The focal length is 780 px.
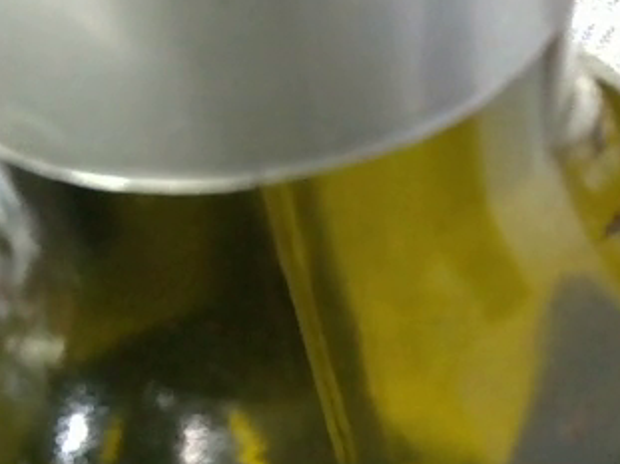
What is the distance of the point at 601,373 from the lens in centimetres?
6.5

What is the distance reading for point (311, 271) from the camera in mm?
60

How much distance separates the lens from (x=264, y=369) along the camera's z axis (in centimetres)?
6.1

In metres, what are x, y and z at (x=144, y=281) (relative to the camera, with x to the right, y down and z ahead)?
(-0.013, 0.004, 0.063)

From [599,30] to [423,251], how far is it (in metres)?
0.402

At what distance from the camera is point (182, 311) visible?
0.062 m

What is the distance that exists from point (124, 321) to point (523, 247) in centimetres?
3.3

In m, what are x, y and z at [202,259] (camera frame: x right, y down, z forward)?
(-0.008, 0.002, 0.061)

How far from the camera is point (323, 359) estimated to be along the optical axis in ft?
0.198

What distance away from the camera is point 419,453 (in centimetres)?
6.0

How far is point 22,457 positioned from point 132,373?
1.2 centimetres

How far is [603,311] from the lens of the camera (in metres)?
0.066

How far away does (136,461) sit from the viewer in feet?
0.202

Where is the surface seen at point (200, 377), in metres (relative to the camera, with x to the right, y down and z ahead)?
(-0.008, 0.011, 0.061)

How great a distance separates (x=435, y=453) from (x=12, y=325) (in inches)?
1.48

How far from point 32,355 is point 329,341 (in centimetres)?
2.6

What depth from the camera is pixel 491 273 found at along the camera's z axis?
6.3 cm
